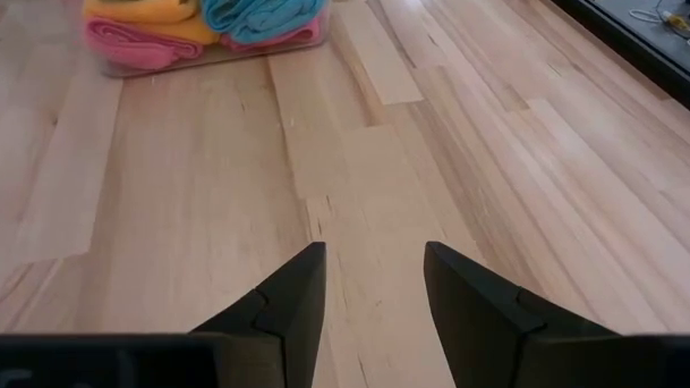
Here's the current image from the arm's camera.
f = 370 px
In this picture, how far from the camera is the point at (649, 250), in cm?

Its depth is about 25.2 centimeters.

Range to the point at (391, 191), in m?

Estimated at 0.276 meters.

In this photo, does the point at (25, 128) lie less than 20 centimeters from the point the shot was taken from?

no

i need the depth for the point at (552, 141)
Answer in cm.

I'd say 31.7 centimeters.

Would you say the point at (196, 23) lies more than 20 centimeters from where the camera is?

yes

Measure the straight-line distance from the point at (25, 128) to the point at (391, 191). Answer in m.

Around 0.302 meters.

